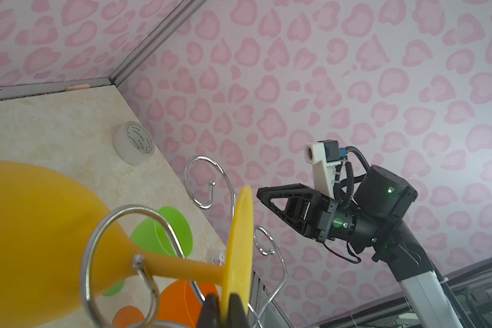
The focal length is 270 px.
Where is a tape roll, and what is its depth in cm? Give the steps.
Location: (132, 154)
Edges: (119, 126), (144, 159)
Size in pixels = √((144 − 119)² + (159 − 126)²) = 41 px
Actual size ≈ 9.4 cm
Distance from the camera = focal length × actual size ÷ size in pixels = 270 × 9.4 ÷ 41 = 61.9 cm
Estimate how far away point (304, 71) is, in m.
0.724
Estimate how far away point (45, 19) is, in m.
0.444
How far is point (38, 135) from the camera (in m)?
0.500
